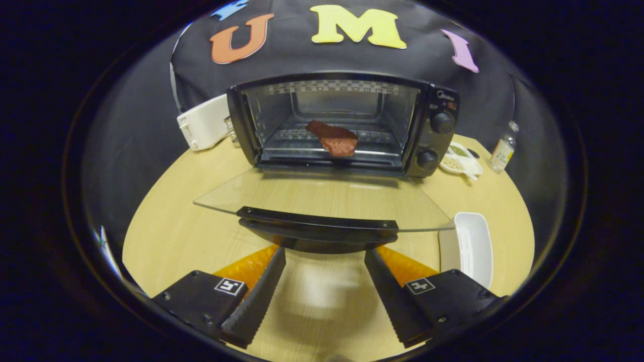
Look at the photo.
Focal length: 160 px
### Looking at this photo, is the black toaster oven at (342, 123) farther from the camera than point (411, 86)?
yes

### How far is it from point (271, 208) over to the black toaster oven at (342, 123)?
~27.7 cm

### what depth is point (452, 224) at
~14.9 cm

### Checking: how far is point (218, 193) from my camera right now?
~25.3 cm

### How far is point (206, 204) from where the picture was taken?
~23.0 cm

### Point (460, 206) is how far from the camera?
~21.2 cm

